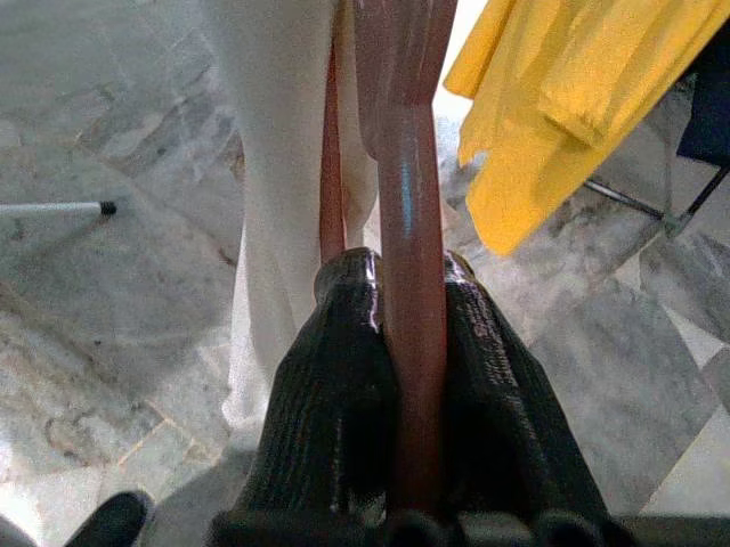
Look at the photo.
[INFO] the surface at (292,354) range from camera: 6.3 cm
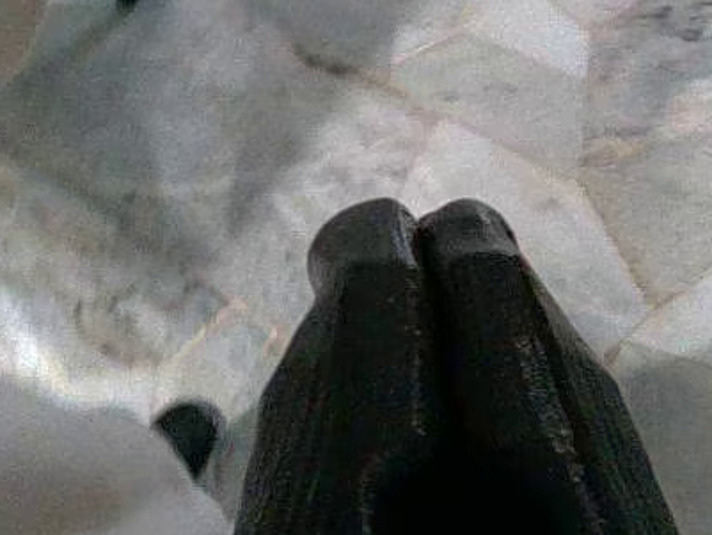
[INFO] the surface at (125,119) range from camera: 85.7 cm
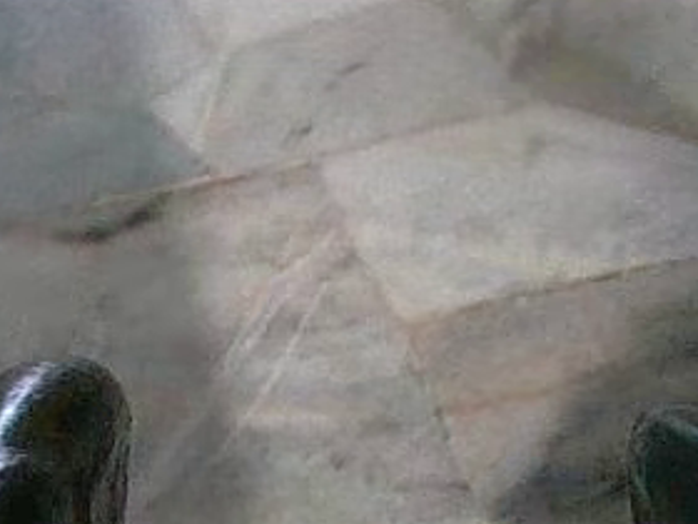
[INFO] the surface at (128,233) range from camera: 78.6 cm
